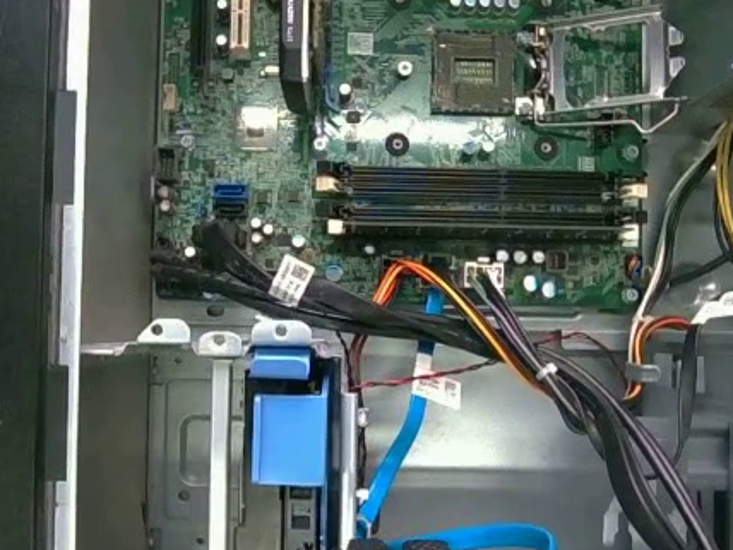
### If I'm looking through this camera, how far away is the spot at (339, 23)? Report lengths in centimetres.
35.0 centimetres

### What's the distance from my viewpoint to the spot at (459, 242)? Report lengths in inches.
13.3 inches

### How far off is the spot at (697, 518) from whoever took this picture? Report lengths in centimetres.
23.9 centimetres

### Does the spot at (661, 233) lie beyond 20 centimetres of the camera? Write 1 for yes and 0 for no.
1

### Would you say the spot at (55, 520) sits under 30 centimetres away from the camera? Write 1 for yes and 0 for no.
1

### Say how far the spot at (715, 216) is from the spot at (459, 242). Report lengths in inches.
4.8 inches

